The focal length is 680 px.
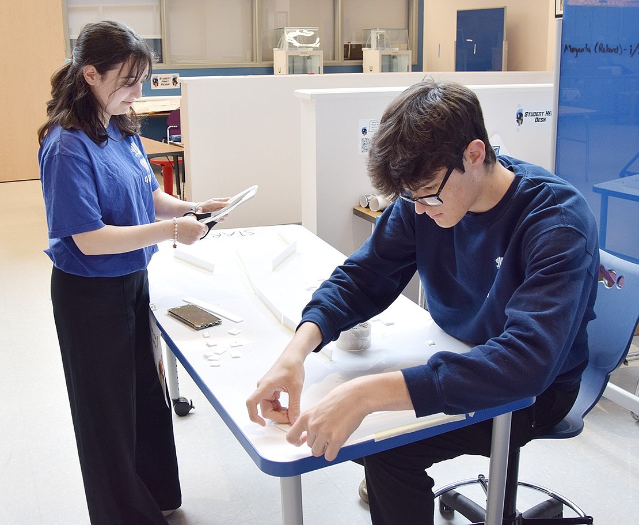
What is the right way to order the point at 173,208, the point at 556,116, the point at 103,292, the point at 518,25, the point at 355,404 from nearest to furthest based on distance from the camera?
the point at 355,404 < the point at 103,292 < the point at 173,208 < the point at 556,116 < the point at 518,25

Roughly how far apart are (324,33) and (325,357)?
857 centimetres

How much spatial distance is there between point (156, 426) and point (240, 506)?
388 mm

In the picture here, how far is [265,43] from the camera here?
902 centimetres

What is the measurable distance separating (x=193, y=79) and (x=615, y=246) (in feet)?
8.64

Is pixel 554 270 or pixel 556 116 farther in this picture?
pixel 556 116

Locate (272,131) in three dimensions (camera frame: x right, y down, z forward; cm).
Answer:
(-30, -84, 438)

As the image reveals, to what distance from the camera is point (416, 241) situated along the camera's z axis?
62.0 inches

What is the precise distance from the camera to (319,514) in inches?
81.7

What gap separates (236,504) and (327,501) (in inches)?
11.2

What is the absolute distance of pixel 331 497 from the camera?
84.9 inches

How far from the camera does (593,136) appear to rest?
2.62 meters

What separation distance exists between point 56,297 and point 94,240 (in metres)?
0.21

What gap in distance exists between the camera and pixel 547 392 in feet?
4.98

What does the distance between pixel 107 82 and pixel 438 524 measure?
1.52m

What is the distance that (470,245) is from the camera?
1464 millimetres

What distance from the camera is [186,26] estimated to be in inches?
340

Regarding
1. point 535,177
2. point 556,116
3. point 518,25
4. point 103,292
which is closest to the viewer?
point 535,177

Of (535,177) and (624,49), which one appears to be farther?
(624,49)

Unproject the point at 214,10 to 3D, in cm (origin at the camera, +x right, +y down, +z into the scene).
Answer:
(-134, -320, 871)

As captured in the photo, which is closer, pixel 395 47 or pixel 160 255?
pixel 160 255

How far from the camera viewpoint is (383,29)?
367 inches

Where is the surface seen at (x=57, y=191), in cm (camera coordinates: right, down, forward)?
(-59, -16, 154)
